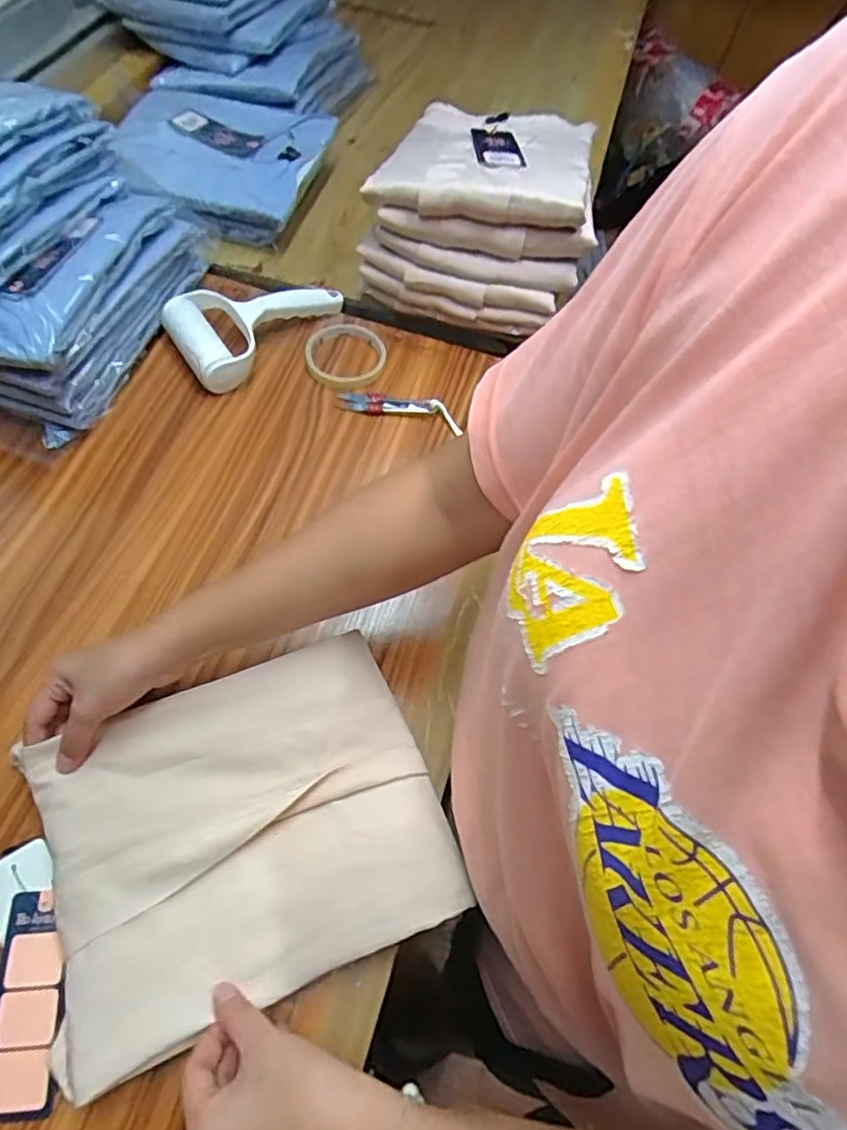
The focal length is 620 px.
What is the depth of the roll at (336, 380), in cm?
66.9
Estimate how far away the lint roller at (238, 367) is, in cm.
66.5
